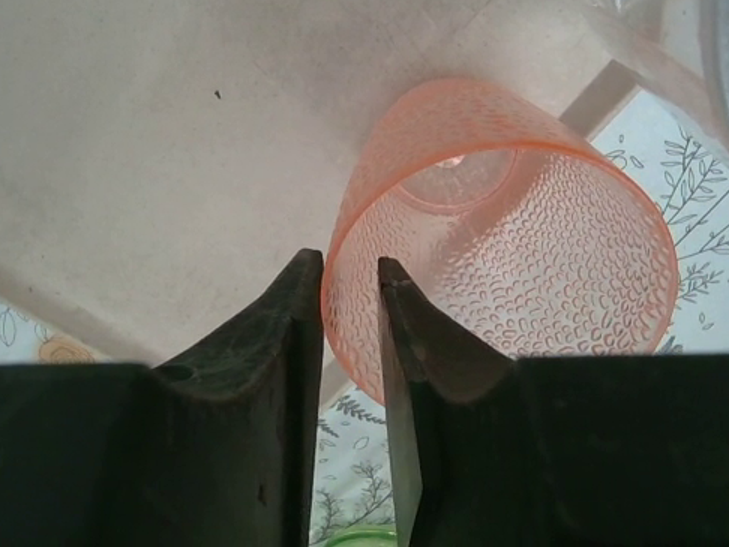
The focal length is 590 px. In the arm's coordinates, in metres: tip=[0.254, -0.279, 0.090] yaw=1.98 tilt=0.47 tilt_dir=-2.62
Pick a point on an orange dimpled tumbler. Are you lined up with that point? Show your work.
Orange dimpled tumbler: at (515, 236)
Spot straight below the gripper: (362, 159)
Gap right in the image ≈ 0.051 m
Gap up in the image ≈ -0.012 m
Image right, in the arm's axes = (cos(yaw), sin(yaw)) = (cos(1.98), sin(1.98)) = (-0.398, 0.917)
Image up, in the arm's axes = (-sin(yaw), cos(yaw)) = (-0.917, -0.398)
Move = gap right * image right + gap up * image up = 0.051 * (-0.398, 0.917) + (-0.012) * (-0.917, -0.398) = (-0.009, 0.052) m
Target = tip + move = (0.254, -0.279) + (-0.009, 0.052) = (0.245, -0.227) m
Distance to move = sqrt((-0.009)^2 + 0.052^2) = 0.053 m
Lined up (within 0.02 m)? 0.053 >= 0.02, so no
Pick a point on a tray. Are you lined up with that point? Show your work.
Tray: at (95, 56)
Spot straight below the gripper: (362, 159)
Gap right in the image ≈ -0.095 m
Gap up in the image ≈ 0.039 m
Image right, in the arm's axes = (cos(yaw), sin(yaw)) = (cos(1.98), sin(1.98)) = (-0.398, 0.917)
Image up, in the arm's axes = (-sin(yaw), cos(yaw)) = (-0.917, -0.398)
Move = gap right * image right + gap up * image up = -0.095 * (-0.398, 0.917) + 0.039 * (-0.917, -0.398) = (0.002, -0.103) m
Target = tip + move = (0.254, -0.279) + (0.002, -0.103) = (0.256, -0.382) m
Distance to move = sqrt(0.002^2 + (-0.103)^2) = 0.103 m
Lined up (within 0.02 m)? 0.103 >= 0.02, so no
